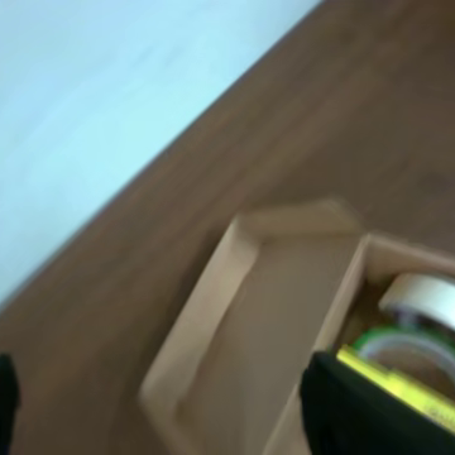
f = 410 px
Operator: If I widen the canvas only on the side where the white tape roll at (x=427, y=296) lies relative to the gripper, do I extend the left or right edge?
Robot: Right.
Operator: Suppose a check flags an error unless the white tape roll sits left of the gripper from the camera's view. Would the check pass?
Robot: No.
